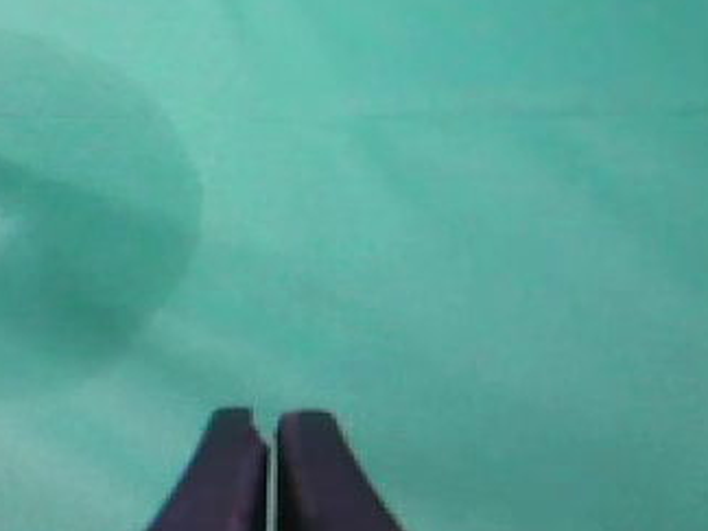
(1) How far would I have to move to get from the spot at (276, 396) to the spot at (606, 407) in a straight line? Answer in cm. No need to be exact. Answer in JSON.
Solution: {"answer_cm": 8}
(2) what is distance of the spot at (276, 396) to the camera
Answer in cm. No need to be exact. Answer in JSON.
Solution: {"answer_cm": 29}
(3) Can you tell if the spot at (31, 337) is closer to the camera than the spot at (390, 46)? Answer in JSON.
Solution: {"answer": true}
